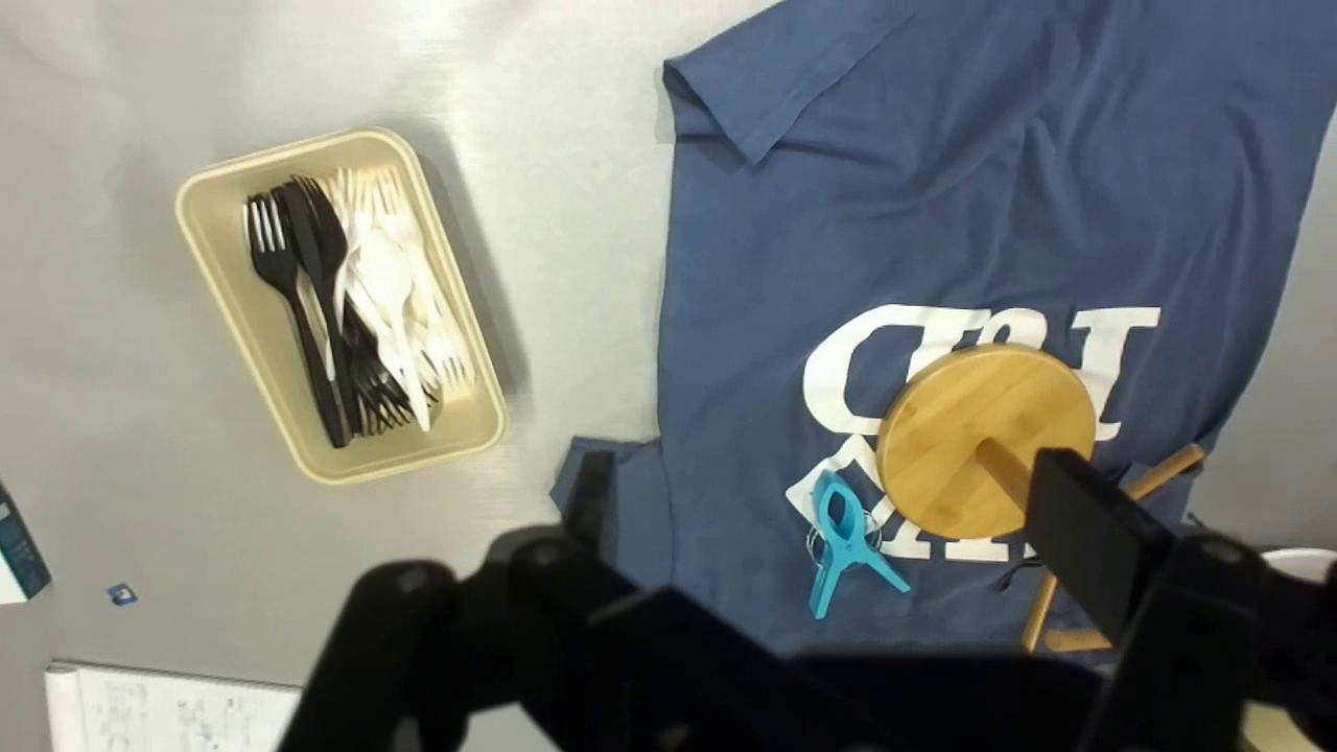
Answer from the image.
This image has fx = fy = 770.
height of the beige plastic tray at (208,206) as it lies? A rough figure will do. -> approximately 5 centimetres
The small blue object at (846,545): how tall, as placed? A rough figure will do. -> approximately 2 centimetres
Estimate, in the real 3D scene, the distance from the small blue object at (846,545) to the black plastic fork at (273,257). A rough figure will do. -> approximately 47 centimetres
